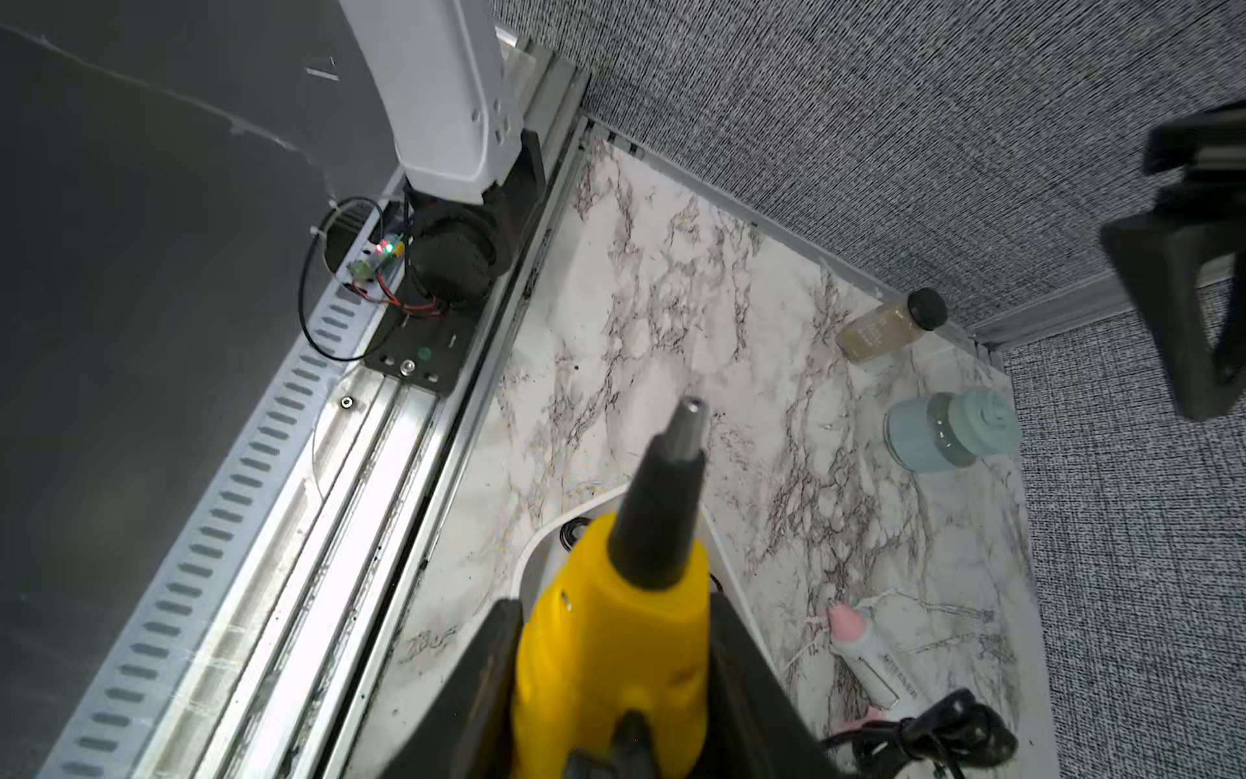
the brown bottle_width: 51mm
nearer the camera, the teal jar or the yellow hot melt glue gun: the yellow hot melt glue gun
distance between the teal jar located at (951, 429) and the brown bottle located at (890, 323): 121mm
the brown bottle range from camera: 493mm
